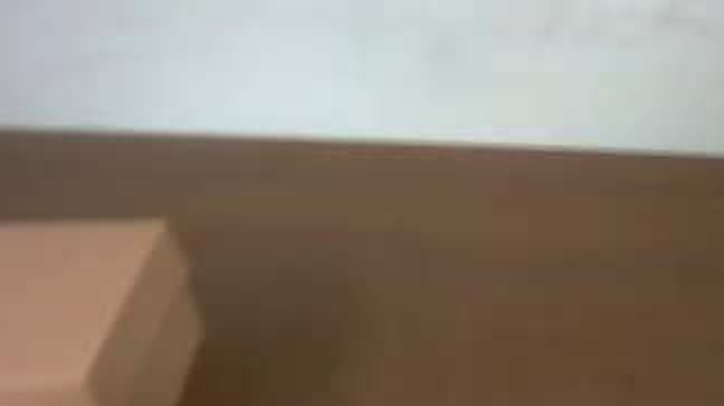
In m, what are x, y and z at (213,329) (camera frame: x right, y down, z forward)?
(-0.107, 0.094, 0.553)

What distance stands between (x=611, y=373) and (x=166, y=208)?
1.397 ft

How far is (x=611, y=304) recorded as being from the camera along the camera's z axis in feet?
1.723

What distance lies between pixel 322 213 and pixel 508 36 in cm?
23.3

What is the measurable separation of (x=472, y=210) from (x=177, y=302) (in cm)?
27.0

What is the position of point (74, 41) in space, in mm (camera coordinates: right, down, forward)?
(-271, -154, 775)

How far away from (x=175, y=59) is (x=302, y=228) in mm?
234

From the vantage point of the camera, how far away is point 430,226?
0.633 meters

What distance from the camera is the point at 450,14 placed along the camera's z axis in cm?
66.8

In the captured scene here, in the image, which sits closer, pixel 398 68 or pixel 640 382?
pixel 640 382

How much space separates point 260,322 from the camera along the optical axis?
21.81 inches

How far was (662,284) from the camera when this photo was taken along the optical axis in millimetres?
538

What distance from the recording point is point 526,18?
65.4 centimetres

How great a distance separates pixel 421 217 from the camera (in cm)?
64.4

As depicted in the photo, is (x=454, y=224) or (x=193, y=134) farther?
(x=193, y=134)

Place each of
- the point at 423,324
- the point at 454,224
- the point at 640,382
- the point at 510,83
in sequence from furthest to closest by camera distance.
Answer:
the point at 510,83, the point at 454,224, the point at 423,324, the point at 640,382

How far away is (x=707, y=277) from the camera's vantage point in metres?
0.537

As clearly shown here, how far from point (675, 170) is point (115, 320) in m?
0.510

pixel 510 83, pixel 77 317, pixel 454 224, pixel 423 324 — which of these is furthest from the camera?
pixel 510 83

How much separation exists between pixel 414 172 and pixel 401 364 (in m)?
0.253

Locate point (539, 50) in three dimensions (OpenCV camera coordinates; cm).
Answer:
(16.5, -14.1, 66.7)

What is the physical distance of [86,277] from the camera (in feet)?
1.468
